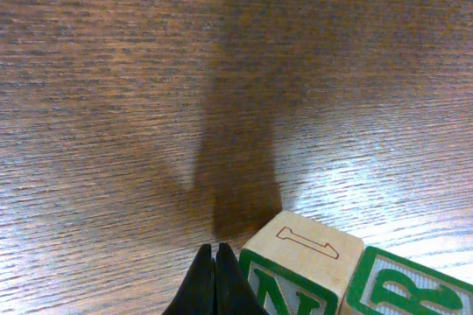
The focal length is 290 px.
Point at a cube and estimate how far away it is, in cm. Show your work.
Position in the image: (300, 255)
Endpoints: (242, 248), (345, 288)
Size in the image = sqrt((345 - 242)^2 + (288 - 248)^2) = 110 px
True size ≈ 3.0 cm
Depth = focal length * true size / size in the image = 290 * 3.0 / 110 = 7.9 cm
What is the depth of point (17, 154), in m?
0.078
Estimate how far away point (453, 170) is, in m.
0.128
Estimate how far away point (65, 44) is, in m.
0.072
